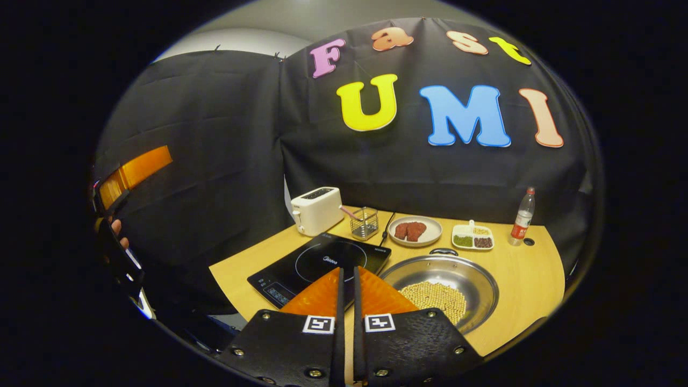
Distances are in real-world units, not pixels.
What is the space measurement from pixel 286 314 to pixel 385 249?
1.481ft

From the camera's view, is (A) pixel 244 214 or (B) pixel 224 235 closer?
(B) pixel 224 235

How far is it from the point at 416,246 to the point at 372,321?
0.530 meters

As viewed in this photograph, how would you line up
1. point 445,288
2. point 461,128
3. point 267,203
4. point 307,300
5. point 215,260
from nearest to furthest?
1. point 307,300
2. point 445,288
3. point 461,128
4. point 215,260
5. point 267,203

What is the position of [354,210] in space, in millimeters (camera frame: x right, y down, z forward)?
(51, 77, 926)

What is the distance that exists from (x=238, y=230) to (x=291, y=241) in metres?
0.420

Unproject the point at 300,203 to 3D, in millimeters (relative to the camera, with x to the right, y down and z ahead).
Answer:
(-168, 26, 628)

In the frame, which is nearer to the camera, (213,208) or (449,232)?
(449,232)

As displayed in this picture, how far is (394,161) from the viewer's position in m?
0.759

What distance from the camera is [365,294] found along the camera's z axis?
97mm

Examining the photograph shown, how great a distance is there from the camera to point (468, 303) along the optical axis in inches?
9.34

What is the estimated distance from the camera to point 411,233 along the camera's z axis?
0.589 metres

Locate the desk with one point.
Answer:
[529,269]

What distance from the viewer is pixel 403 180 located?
29.98 inches

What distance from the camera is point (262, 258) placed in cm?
52.5

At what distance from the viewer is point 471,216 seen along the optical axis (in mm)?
607

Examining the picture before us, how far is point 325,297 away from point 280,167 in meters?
1.068

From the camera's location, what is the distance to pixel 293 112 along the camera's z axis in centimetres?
92.9
